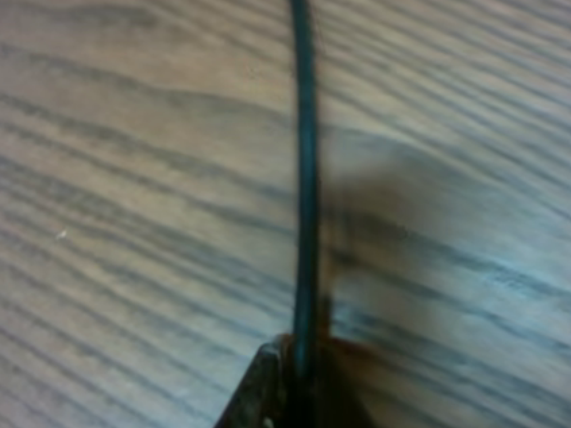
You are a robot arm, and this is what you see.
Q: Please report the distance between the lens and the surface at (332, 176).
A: 10.7cm
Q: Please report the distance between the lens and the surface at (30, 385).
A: 11.5cm
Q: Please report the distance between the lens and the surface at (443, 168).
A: 10.2cm
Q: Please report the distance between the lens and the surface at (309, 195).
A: 10.7cm
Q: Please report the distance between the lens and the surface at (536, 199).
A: 9.7cm
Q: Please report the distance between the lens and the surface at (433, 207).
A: 10.1cm
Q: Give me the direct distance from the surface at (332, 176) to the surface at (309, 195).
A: 0.7cm
